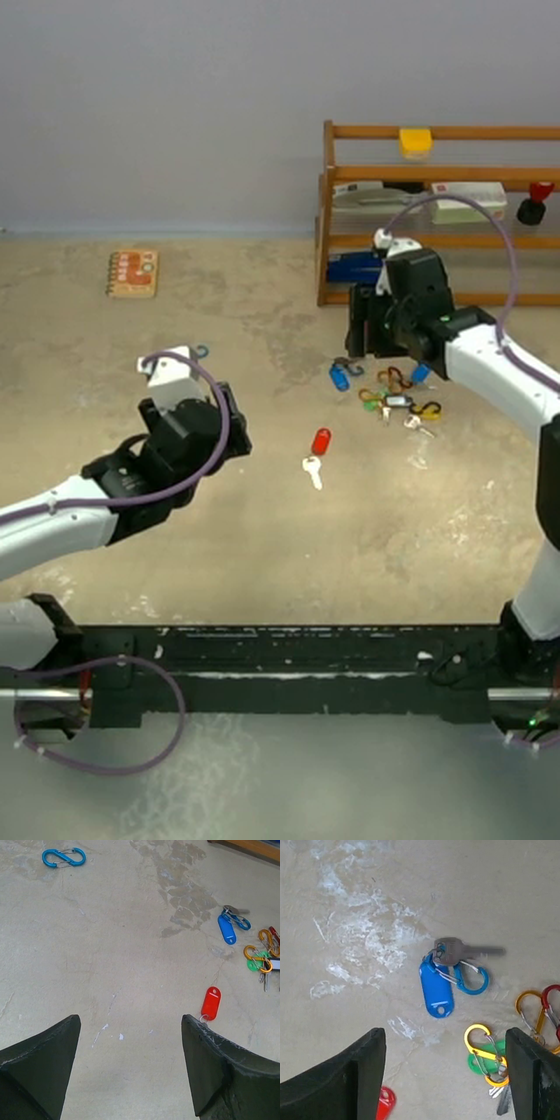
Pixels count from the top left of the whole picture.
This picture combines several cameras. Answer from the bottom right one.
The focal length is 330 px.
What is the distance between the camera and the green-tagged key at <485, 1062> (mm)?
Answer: 248 mm
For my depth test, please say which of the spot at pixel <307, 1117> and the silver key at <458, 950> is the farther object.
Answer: the silver key at <458, 950>
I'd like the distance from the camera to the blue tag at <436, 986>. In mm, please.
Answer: 256 mm
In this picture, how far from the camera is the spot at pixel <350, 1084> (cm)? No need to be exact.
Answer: 10 cm
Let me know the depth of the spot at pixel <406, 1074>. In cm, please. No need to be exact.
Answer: 27 cm
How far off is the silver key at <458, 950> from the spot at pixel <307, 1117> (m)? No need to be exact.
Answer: 0.20 m
